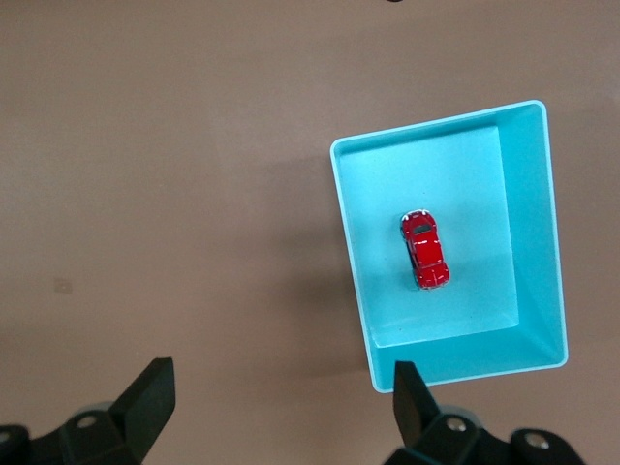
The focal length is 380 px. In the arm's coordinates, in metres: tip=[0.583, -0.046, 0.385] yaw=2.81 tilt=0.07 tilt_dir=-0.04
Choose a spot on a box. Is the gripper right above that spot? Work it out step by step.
Box: at (532, 223)
Spot straight below the gripper: (320, 238)
Error right in the image ≈ 0.271 m
Error up in the image ≈ 0.028 m
Image right, in the arm's axes = (cos(yaw), sin(yaw)) = (cos(2.81), sin(2.81)) = (-0.946, 0.326)
Image up, in the arm's axes = (-sin(yaw), cos(yaw)) = (-0.326, -0.946)
Move = error right · image right + error up · image up = 0.271 · (-0.946, 0.326) + 0.028 · (-0.326, -0.946) = (-0.265, 0.062) m
Goal = tip + move = (0.583, -0.046) + (-0.265, 0.062) = (0.318, 0.016) m
Distance to move = √((-0.265)² + 0.062²) = 0.272 m
Lined up (within 0.02 m)? 0.272 ≥ 0.02, so no
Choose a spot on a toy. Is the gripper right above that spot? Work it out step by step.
Toy: at (425, 248)
Spot straight below the gripper: (320, 238)
Error right in the image ≈ 0.143 m
Error up in the image ≈ -0.008 m
Image right, in the arm's axes = (cos(yaw), sin(yaw)) = (cos(2.81), sin(2.81)) = (-0.946, 0.326)
Image up, in the arm's axes = (-sin(yaw), cos(yaw)) = (-0.326, -0.946)
Move = error right · image right + error up · image up = 0.143 · (-0.946, 0.326) + (-0.008) · (-0.326, -0.946) = (-0.133, 0.054) m
Goal = tip + move = (0.583, -0.046) + (-0.133, 0.054) = (0.450, 0.008) m
Distance to move = √((-0.133)² + 0.054²) = 0.144 m
Lined up (within 0.02 m)? 0.144 ≥ 0.02, so no
